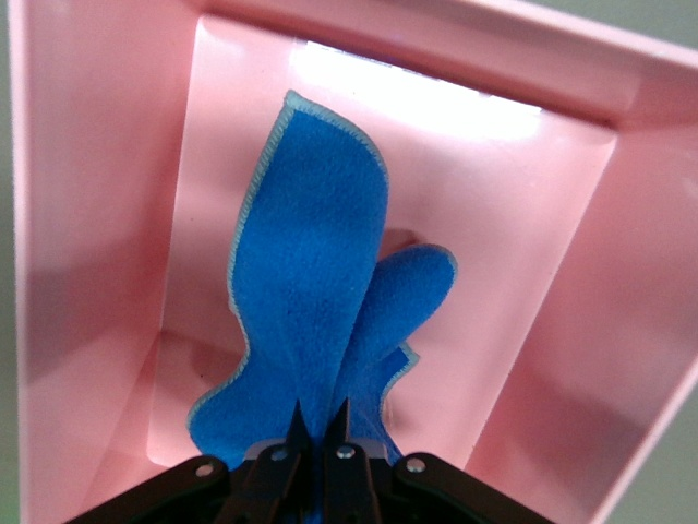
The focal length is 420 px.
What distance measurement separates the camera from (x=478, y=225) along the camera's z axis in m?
0.234

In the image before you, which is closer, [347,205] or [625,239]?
[347,205]

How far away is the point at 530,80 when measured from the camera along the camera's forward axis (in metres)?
0.185

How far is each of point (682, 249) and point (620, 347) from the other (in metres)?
0.048

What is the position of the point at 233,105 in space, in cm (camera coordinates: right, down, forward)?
(-6.1, -8.3, 21.9)

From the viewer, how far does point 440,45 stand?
0.168 m

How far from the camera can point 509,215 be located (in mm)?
231

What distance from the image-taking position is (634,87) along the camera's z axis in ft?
0.481

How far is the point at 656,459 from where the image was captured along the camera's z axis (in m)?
0.281

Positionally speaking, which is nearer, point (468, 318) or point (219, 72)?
point (219, 72)

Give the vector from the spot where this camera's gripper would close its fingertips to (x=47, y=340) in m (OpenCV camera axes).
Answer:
(-0.114, -0.028, 0.007)

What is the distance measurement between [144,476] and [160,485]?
232 mm

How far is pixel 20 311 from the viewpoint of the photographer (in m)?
0.156

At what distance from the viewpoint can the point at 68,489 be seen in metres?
0.219

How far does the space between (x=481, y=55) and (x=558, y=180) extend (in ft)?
0.297

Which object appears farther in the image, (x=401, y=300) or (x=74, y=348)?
(x=74, y=348)

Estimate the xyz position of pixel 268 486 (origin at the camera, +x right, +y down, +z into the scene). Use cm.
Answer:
(-2.0, 5.3, 10.0)

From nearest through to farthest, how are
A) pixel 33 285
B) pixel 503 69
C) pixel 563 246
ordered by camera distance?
pixel 33 285, pixel 503 69, pixel 563 246

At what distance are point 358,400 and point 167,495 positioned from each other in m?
0.071

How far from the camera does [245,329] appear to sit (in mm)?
165

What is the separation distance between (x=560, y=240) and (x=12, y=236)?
32.0 centimetres

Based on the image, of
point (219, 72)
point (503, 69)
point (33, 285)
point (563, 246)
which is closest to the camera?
point (33, 285)

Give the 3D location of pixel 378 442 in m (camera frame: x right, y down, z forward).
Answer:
(0.009, 0.057, 0.135)

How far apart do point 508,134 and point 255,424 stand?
18.5 centimetres

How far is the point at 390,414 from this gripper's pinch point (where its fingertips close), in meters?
0.129

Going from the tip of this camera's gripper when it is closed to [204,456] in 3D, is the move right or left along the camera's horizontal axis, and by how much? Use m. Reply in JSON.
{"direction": "left", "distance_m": 0.029}

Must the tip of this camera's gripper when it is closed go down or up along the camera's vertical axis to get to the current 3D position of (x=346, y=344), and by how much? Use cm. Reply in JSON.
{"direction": "up", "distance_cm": 3.2}
